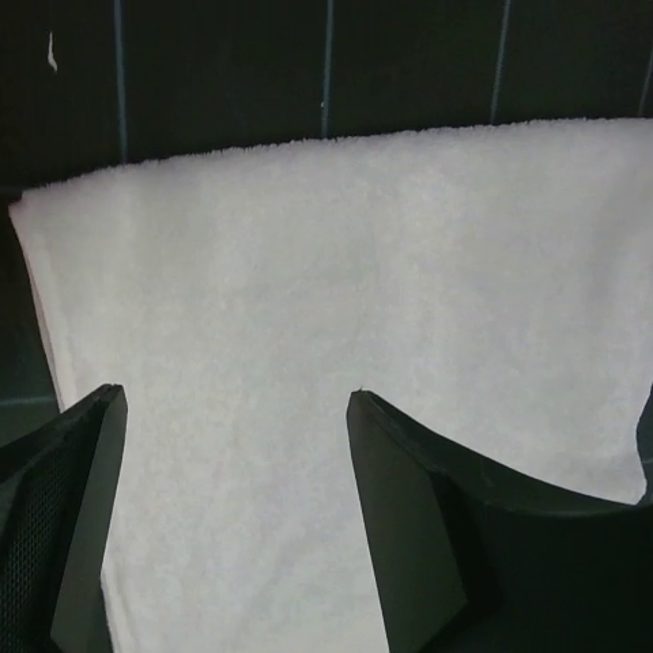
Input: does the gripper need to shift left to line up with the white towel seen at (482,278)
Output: no
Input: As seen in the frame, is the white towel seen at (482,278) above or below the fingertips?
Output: above
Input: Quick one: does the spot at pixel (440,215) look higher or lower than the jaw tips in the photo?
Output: higher
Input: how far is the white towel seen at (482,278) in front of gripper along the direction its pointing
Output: 14.4cm
